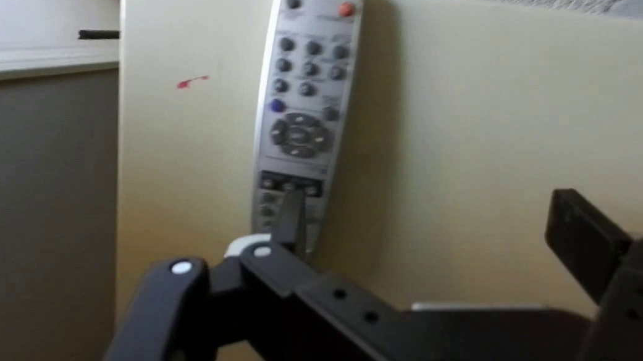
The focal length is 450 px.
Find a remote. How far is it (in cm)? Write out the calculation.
Pixel: (318, 5)
Edges: (258, 106), (345, 120)
Span in pixels = √((345 - 258)² + (120 - 106)²) = 88 px
Real span ≈ 5.0 cm
Depth = focal length · real span / span in pixels = 450 · 5.0 / 88 = 25.6 cm
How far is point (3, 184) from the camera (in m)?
0.484
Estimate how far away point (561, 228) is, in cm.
15.1
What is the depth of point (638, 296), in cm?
9.0
